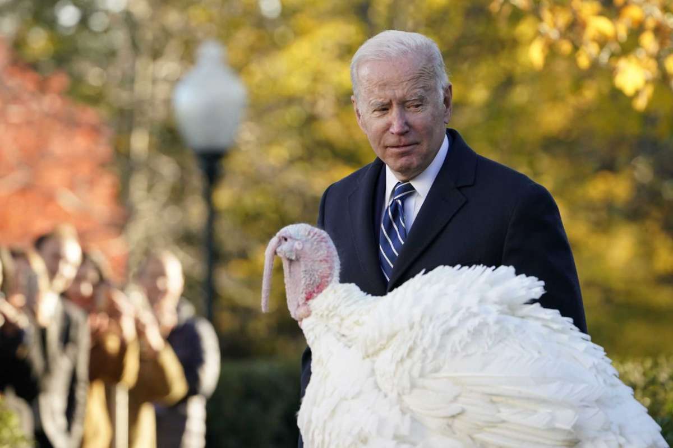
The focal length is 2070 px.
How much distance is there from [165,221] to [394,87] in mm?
29226

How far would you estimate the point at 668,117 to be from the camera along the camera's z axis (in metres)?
16.6

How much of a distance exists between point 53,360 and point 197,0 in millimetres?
23272

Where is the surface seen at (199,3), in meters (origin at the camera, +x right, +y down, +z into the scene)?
(-2.35, -3.77, 35.50)

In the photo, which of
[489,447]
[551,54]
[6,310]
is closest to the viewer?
[489,447]

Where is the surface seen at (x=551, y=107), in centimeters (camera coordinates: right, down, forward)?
(265, -144, 2556)

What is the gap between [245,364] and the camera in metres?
22.1

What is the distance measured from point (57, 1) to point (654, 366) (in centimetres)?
2976

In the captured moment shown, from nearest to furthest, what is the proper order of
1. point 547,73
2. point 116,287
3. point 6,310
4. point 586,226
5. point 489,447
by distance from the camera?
1. point 489,447
2. point 6,310
3. point 116,287
4. point 547,73
5. point 586,226

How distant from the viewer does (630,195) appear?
99.6ft

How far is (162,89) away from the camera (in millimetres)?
36125

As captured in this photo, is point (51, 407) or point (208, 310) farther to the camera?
point (208, 310)

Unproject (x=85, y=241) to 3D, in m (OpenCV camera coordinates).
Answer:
(-3.81, 0.26, 31.52)

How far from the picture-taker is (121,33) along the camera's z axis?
36.6 meters

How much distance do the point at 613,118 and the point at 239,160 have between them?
14465mm

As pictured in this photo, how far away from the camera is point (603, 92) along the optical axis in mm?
20703

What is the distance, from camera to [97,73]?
37.2 m

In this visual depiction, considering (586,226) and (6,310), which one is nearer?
(6,310)

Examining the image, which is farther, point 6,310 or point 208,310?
point 208,310

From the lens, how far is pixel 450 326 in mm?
5750

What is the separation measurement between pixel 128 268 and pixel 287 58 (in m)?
4.79

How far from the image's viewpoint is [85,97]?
37.1m

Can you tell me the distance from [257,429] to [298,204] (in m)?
13.8
